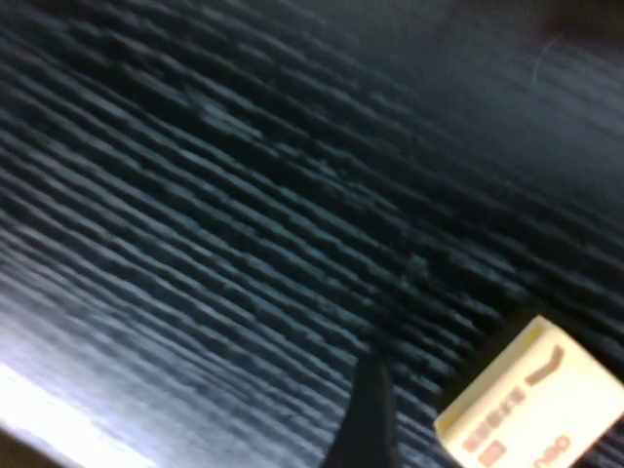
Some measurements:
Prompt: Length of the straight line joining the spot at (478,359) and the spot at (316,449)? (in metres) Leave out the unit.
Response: 0.041

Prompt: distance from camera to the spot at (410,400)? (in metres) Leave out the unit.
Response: 0.129

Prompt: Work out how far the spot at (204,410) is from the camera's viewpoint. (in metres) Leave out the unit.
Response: 0.132

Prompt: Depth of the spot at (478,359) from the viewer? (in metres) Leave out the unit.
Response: 0.127

